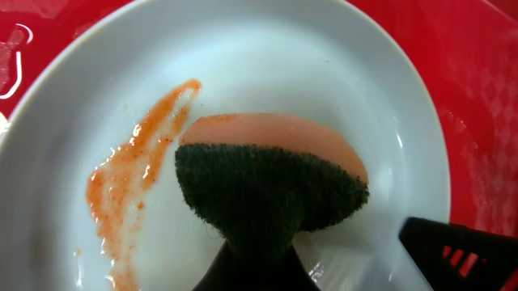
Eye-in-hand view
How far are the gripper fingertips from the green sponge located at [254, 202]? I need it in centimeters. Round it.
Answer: 3 cm
